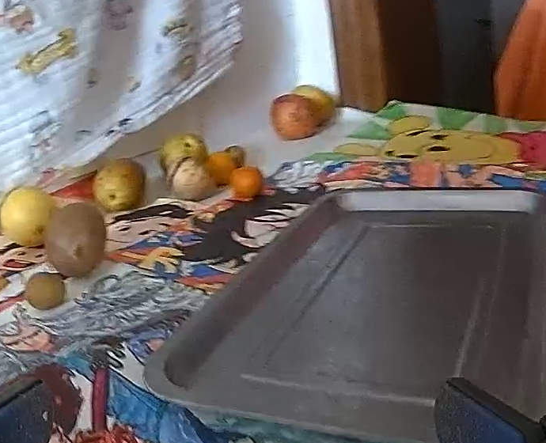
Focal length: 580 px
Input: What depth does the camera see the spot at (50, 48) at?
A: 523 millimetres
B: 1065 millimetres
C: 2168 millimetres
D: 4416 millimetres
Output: A
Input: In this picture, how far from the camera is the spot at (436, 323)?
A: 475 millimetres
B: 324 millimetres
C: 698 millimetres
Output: B
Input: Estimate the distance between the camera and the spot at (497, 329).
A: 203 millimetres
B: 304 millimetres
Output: B
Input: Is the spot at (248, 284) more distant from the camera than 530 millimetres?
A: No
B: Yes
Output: A
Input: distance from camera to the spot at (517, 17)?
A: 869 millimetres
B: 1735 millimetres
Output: A
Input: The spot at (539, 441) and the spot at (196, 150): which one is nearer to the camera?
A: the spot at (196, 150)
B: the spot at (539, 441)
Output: B
